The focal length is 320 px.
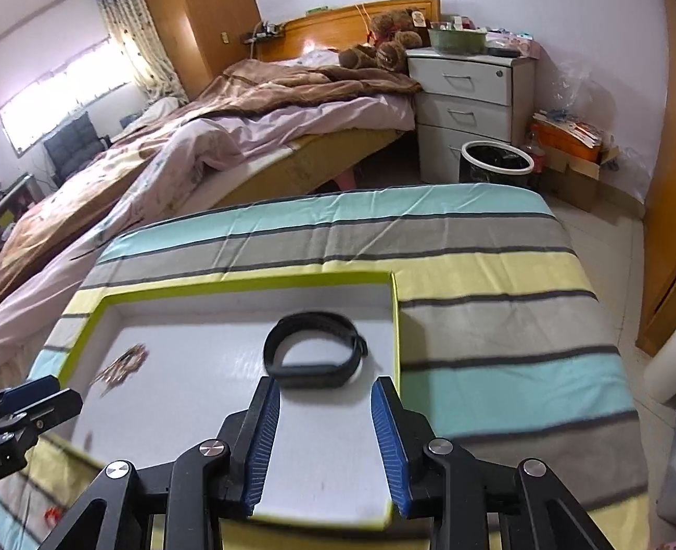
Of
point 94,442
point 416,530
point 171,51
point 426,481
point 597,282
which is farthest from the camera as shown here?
point 171,51

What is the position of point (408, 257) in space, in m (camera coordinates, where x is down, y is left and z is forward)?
(-0.015, -0.058, 0.261)

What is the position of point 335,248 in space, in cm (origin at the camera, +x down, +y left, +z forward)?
(-2.4, 0.2, 28.3)

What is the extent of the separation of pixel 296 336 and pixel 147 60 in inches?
116.84

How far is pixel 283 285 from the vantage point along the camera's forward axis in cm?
22.5

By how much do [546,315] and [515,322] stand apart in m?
0.027

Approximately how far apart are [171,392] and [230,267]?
0.440 ft

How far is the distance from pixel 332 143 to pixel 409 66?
45.6 cm

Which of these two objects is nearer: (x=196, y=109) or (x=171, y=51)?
(x=196, y=109)

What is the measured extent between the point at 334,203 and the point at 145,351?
23.5cm

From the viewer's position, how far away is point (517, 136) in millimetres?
957

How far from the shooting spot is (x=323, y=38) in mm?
1550

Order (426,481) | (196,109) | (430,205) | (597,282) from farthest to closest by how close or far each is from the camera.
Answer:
(196,109), (597,282), (430,205), (426,481)

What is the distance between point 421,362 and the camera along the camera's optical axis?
190mm

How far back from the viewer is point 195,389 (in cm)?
20.1

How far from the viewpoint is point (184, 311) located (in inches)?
9.96

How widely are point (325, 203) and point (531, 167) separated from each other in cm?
81.6

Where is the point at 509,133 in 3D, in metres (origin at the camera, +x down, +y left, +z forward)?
(-0.499, -0.589, 0.915)

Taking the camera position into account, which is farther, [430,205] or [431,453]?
[430,205]

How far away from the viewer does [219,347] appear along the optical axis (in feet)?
0.737

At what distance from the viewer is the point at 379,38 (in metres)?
1.119

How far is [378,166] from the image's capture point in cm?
136.2

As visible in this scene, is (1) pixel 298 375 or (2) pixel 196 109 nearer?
(1) pixel 298 375
